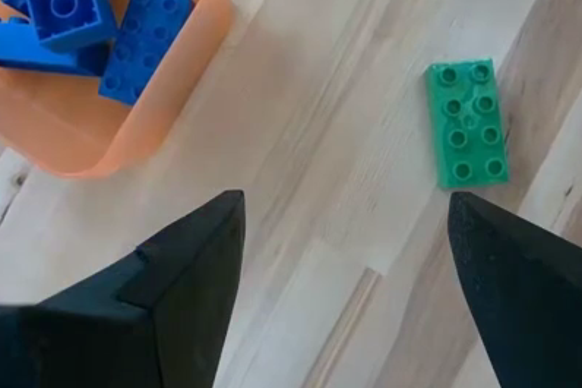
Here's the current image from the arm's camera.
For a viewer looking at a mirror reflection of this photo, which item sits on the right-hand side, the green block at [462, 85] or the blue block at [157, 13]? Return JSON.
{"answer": "the blue block"}

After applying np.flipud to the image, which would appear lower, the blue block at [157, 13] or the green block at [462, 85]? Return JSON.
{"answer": "the blue block"}

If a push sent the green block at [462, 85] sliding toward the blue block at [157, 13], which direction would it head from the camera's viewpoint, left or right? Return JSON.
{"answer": "left"}

